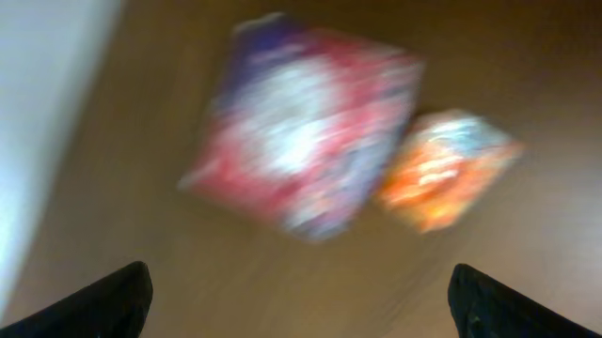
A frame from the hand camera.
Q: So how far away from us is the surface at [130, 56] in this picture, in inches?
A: Approximately 13.7 inches.
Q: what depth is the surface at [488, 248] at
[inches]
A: Its depth is about 9.0 inches.
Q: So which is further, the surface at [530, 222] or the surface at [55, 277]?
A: I'd go with the surface at [55, 277].
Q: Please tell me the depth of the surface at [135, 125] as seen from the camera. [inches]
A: Estimated at 13.7 inches.
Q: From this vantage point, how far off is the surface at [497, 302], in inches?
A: The camera is 2.9 inches from the surface at [497, 302].
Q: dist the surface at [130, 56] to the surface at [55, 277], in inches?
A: My estimate is 12.2 inches.
